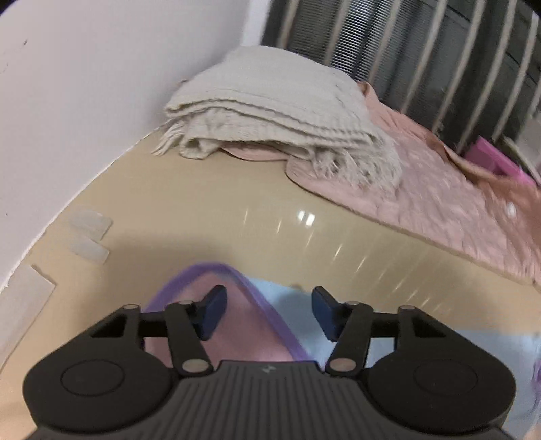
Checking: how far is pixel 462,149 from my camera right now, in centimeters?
about 65.8 cm
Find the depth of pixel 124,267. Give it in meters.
about 0.170 m
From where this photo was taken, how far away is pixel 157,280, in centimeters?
about 17.0 cm
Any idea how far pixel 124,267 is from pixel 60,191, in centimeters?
about 11.2 cm
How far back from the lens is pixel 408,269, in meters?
about 0.235 m
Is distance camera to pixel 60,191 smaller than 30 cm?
yes
